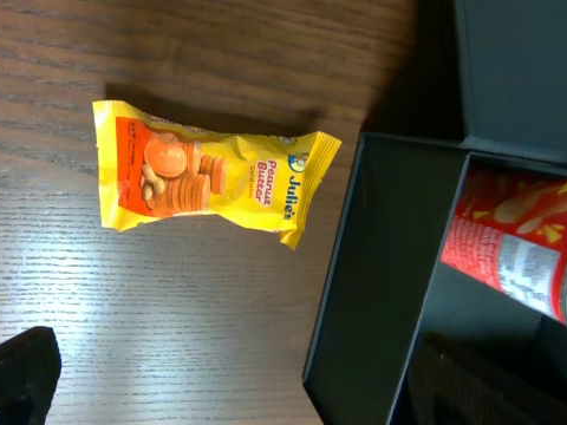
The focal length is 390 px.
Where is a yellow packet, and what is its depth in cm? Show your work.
Location: (180, 170)
Edges: (100, 162), (312, 196)
Size in the image = √((312 − 100)² + (196 − 162)²) = 215 px
Physical size ≈ 11.2 cm
Distance = focal length × physical size ÷ size in the image = 390 × 11.2 ÷ 215 = 20.3 cm
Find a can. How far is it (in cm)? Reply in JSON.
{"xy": [527, 235], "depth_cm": 18.7}
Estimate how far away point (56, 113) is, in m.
0.19
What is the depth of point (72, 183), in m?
0.20
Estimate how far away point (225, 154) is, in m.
0.19
